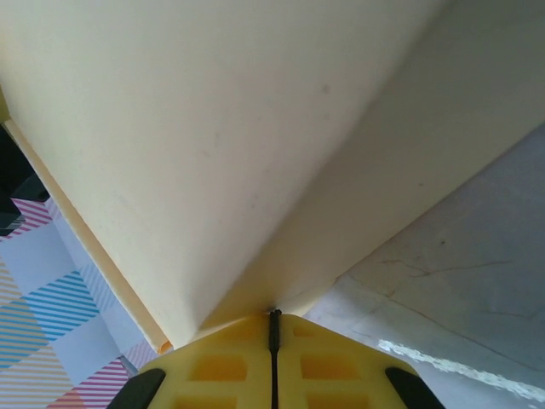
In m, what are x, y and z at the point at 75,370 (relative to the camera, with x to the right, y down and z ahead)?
(-0.317, 0.270, 0.543)

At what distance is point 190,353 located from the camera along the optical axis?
6.8cm

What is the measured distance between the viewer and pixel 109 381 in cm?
57.6

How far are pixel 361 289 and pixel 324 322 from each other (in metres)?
0.03

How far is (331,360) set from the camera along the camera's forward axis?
0.228 feet

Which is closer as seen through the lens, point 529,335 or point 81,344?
point 529,335

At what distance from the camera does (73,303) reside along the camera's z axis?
1.781 feet

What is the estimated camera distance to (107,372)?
575 mm

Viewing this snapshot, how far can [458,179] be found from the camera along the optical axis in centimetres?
6.1

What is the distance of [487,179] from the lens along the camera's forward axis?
0.06 m

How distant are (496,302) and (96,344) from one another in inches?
25.19

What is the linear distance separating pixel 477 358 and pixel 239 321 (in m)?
0.05

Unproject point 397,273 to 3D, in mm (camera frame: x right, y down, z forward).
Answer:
(31, 16, 80)

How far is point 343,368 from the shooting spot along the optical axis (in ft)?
0.22

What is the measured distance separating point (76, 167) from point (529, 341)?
12.7 cm

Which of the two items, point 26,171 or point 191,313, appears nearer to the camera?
point 191,313
